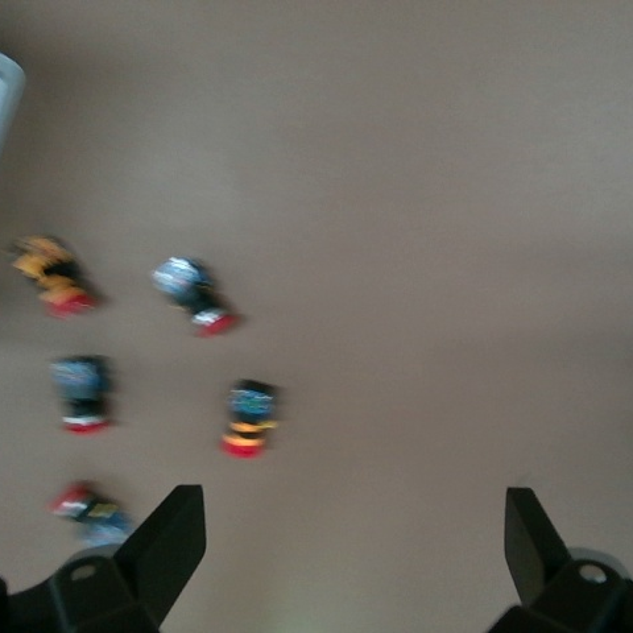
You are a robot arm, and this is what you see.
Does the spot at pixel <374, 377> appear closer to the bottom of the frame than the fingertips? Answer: No.
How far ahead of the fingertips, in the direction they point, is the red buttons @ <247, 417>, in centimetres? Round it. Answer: Approximately 35 centimetres.
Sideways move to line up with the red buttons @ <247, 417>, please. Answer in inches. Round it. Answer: Roughly 5 inches left for the red buttons @ <247, 417>.
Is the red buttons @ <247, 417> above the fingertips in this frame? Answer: Yes.
